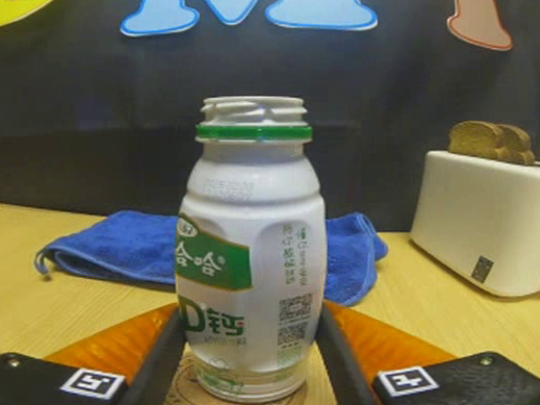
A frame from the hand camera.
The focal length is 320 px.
1. Can you tell me whether the surface at (183, 400) or the surface at (212, 124) is closer to the camera?
surface at (212, 124)
2. Say the depth of the surface at (224, 388). (Unit: centimetres) Number only.
12.6
3. How much more distant than the surface at (121, 365) is the surface at (400, 285)? (Unit: centimetres) Number only.
21.4
